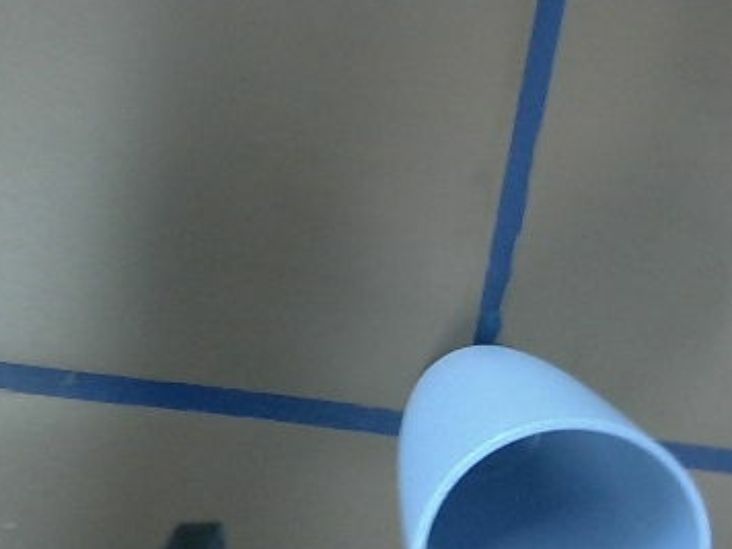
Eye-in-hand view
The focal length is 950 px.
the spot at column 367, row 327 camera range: 13.1 inches
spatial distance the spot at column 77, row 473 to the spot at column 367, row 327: 4.3 inches
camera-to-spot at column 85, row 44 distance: 12.0 inches
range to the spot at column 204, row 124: 12.3 inches
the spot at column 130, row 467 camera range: 13.3 inches
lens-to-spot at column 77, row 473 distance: 13.3 inches
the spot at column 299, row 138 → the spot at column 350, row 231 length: 1.4 inches
